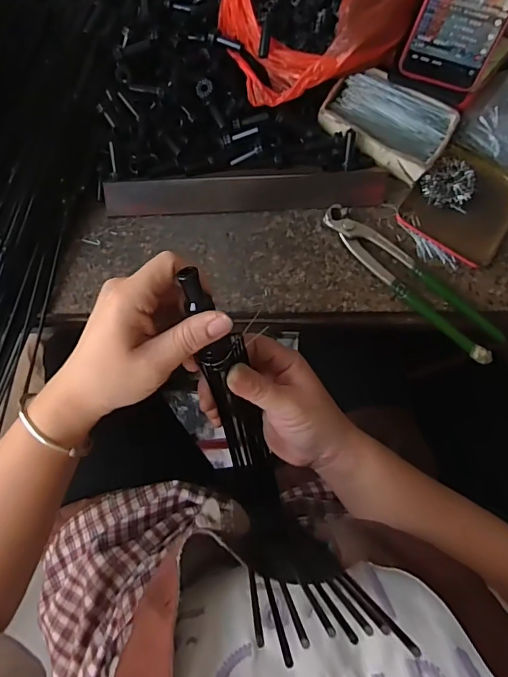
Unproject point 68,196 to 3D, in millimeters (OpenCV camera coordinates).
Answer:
(-184, -141, 417)

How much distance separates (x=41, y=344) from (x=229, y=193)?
0.235 meters

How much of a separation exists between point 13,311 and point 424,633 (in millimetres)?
378

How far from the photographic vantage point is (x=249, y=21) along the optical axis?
0.414m

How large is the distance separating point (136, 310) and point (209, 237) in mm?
213

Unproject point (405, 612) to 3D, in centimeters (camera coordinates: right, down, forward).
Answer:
(7.5, 13.6, 26.0)

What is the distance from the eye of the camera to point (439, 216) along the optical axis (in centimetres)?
47.7

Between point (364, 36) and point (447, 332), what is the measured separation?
289 mm

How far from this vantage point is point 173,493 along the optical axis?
0.509 metres

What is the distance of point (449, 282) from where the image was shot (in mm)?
463

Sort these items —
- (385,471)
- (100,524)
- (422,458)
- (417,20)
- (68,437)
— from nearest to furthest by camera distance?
1. (68,437)
2. (385,471)
3. (417,20)
4. (100,524)
5. (422,458)

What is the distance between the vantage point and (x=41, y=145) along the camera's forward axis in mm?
399

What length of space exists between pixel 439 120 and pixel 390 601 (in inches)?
17.50

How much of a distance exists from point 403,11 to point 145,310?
38.7cm

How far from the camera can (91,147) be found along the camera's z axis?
1.375 ft

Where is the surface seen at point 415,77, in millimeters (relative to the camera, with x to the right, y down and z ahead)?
(164, -268, 445)

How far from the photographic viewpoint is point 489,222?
0.477 metres

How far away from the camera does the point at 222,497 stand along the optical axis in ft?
1.698

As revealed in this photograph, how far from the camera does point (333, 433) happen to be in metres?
0.338

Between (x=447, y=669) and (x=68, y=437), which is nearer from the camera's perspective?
(x=447, y=669)

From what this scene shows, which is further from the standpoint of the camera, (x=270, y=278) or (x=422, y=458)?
(x=422, y=458)

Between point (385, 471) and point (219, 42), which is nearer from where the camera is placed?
point (385, 471)

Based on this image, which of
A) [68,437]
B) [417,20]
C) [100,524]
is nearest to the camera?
[68,437]
